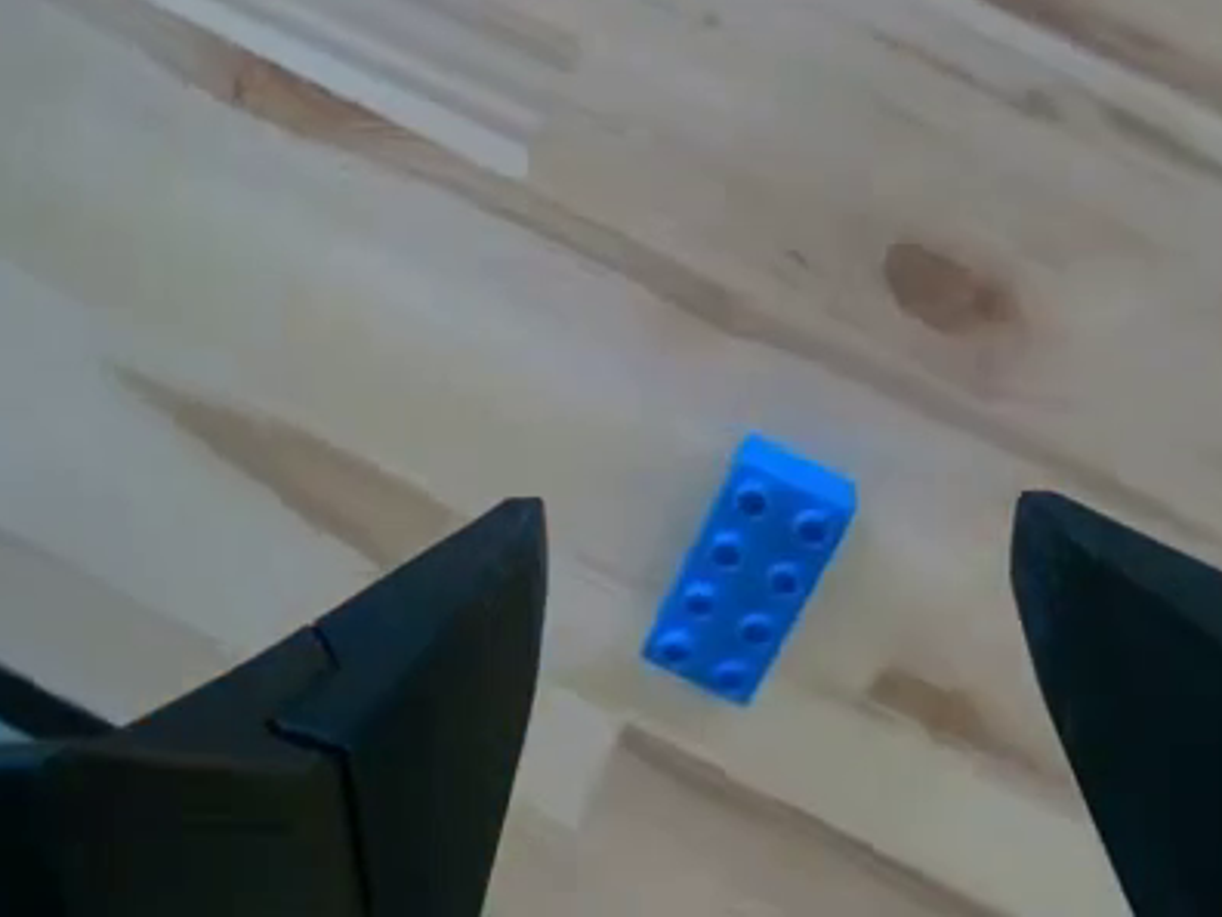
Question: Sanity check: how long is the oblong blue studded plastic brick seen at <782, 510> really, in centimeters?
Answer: 6.6 cm

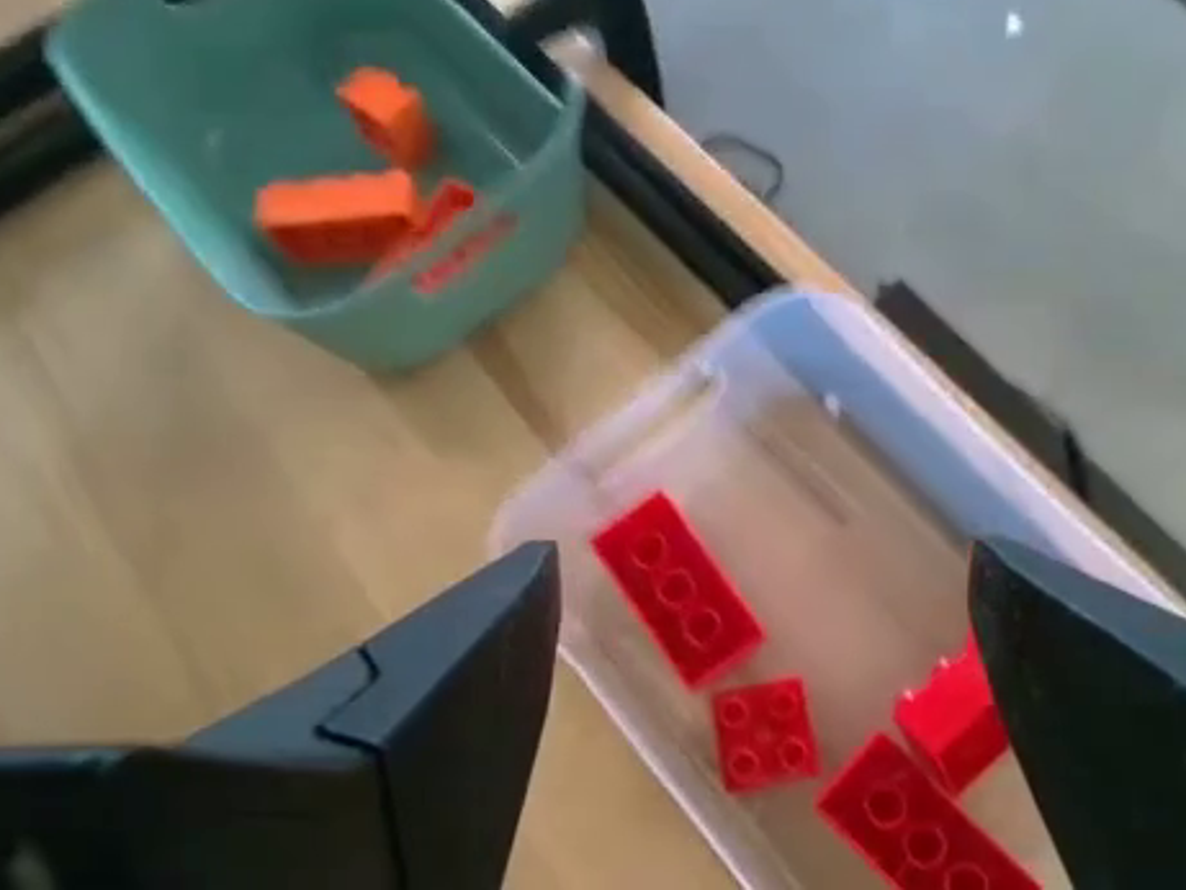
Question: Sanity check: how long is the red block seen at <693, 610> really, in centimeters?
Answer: 6.2 cm

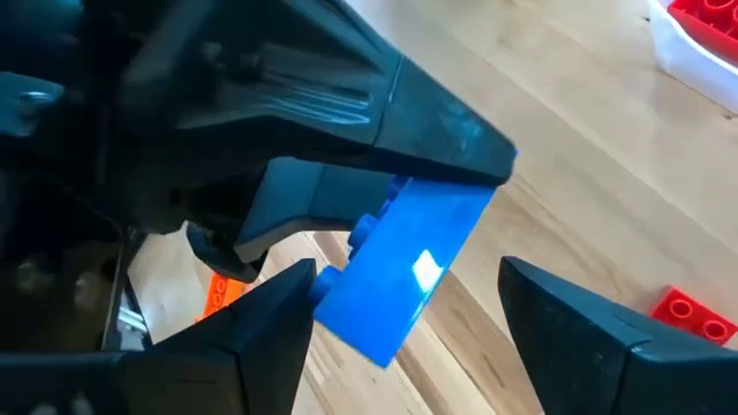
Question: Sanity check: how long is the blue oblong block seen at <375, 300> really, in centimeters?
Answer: 4.3 cm

